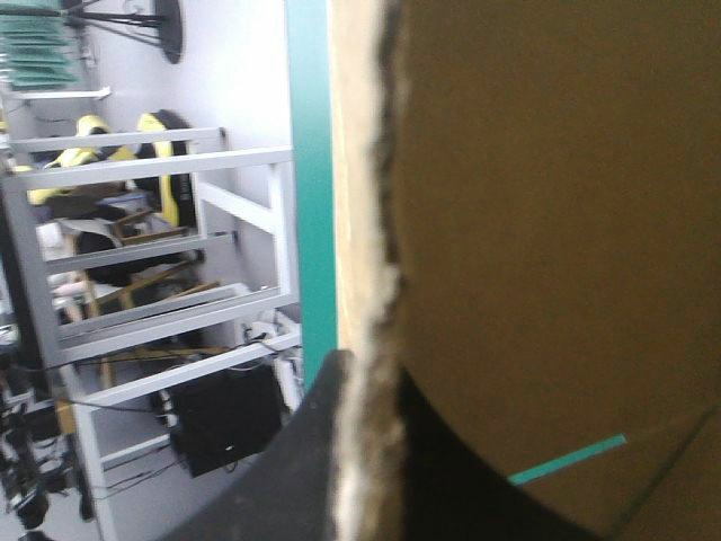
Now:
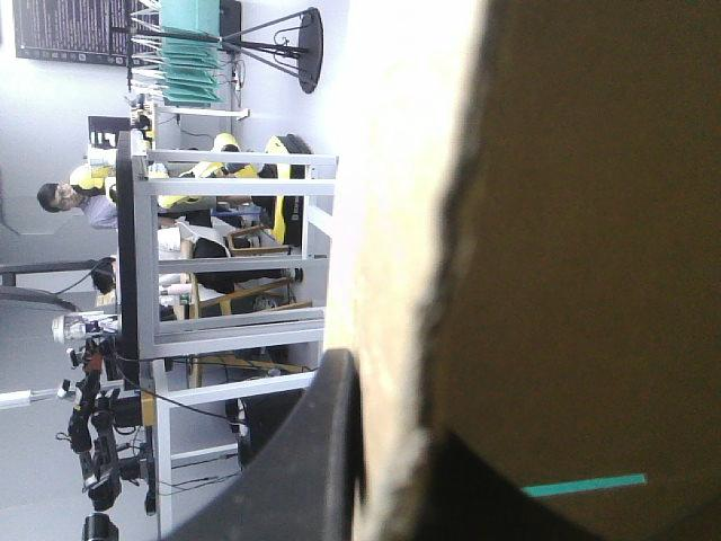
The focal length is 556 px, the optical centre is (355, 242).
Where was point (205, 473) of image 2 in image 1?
[139, 470]
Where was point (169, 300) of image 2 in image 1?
[61, 302]
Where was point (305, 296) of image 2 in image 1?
[211, 277]
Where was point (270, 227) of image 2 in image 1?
[159, 210]
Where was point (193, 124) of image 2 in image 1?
[47, 109]
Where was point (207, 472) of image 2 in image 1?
[141, 468]
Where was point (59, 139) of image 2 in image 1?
out of view
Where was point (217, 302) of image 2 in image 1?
[116, 297]
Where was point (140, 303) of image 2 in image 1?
[33, 308]
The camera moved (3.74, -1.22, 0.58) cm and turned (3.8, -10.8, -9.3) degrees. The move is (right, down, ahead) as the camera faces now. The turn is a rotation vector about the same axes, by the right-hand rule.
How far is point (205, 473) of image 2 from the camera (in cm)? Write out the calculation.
Same point in image 1: (139, 470)
Lens distortion: small
With the camera's turn undone = (139, 470) rotated by (-3.8, 10.8, 9.3) degrees = (213, 470)
Shift in x = 213 - 205 = 8 px, too small to triangulate
Depth by eye ≈ 231.8 cm
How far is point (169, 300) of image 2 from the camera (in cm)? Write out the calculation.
Same point in image 1: (61, 302)
Lens distortion: small
With the camera's turn undone = (61, 302) rotated by (-3.8, 10.8, 9.3) degrees = (174, 296)
Shift in x = 174 - 169 = 5 px, too small to triangulate
Depth by eye ≈ 353.6 cm
